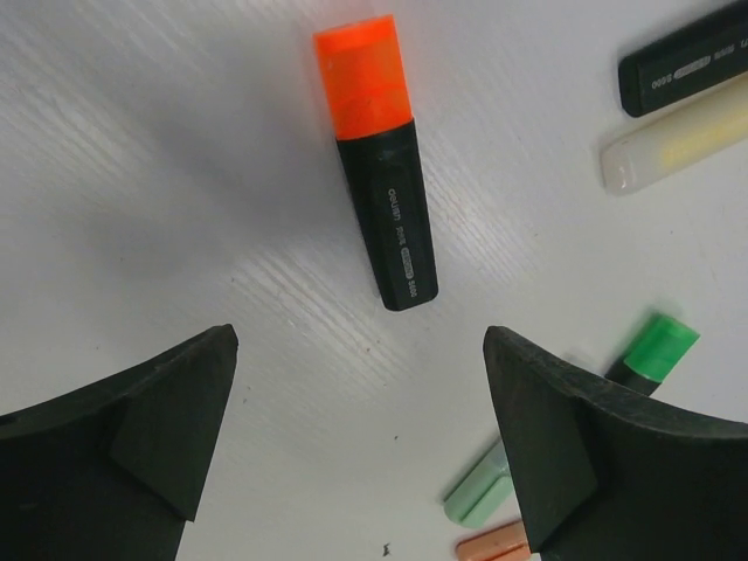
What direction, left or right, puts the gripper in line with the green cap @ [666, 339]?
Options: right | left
right

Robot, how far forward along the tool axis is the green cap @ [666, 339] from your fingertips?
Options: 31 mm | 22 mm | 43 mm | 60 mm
43 mm

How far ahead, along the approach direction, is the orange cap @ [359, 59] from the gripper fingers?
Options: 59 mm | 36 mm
59 mm

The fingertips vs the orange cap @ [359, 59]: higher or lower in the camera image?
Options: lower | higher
lower

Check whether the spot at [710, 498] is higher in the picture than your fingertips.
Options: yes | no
no

